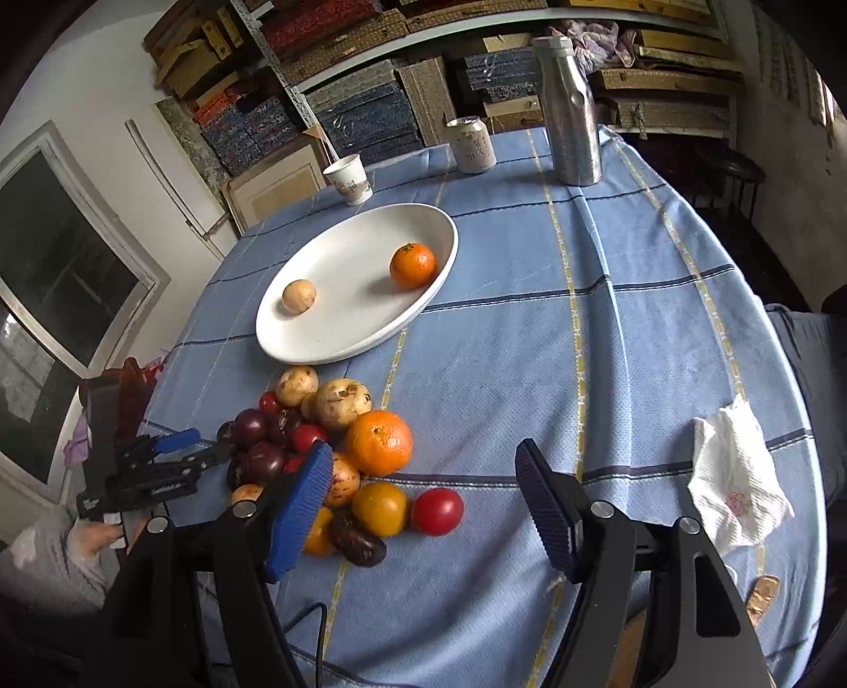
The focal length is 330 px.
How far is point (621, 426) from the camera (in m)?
0.18
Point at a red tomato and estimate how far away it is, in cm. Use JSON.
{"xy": [437, 511], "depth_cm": 18.0}
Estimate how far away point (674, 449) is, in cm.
16.5
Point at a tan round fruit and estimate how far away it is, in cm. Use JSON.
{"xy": [299, 297], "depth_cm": 35.9}
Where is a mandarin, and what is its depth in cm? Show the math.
Pixel: (413, 266)
Edge pixels: (391, 274), (436, 258)
Span in the image = √((436 - 391)² + (274 - 258)²) = 48 px
True span ≈ 4.6 cm
Distance = focal length · true span / span in the image = 330 · 4.6 / 48 = 31.6 cm
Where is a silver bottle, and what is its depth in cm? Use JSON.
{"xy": [569, 111], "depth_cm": 28.0}
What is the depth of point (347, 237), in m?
0.43
